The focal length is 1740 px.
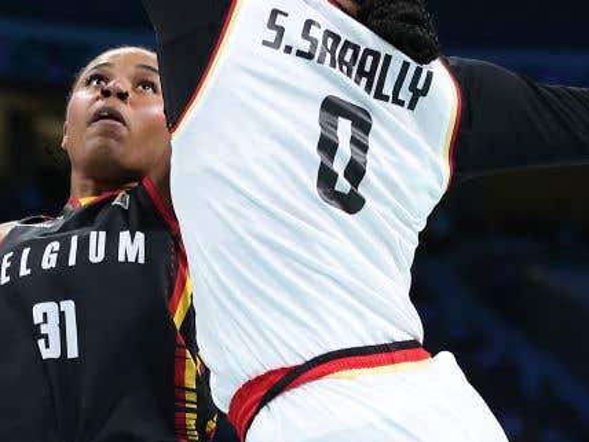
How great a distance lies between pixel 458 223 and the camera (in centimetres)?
2645

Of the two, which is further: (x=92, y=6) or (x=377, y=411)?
(x=92, y=6)

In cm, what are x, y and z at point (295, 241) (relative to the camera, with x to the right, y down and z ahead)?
(0, 3, 292)

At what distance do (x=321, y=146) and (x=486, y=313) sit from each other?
20925mm

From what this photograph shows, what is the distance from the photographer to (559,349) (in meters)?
24.0

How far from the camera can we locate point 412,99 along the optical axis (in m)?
3.05

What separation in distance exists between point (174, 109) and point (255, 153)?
0.59 feet

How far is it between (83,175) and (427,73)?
1553 mm

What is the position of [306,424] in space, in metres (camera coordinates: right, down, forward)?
(0.02, 0.33, 2.86)

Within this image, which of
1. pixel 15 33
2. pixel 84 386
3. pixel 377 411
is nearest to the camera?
pixel 377 411

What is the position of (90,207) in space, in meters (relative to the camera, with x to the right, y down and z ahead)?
(-0.51, -0.03, 4.32)

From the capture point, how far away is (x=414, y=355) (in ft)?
9.76

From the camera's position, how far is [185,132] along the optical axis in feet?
9.77

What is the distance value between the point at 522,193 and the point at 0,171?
877 cm

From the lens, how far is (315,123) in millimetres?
2968

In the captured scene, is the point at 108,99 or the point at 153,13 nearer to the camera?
the point at 153,13

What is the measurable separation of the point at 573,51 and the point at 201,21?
22.5 m

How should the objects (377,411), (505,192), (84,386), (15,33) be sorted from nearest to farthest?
(377,411)
(84,386)
(15,33)
(505,192)

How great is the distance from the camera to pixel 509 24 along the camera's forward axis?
25324 mm

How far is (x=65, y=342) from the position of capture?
4.00 meters

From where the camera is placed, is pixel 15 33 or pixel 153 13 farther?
pixel 15 33

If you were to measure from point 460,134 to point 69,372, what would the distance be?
4.19 ft

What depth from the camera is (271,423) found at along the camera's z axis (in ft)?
9.51
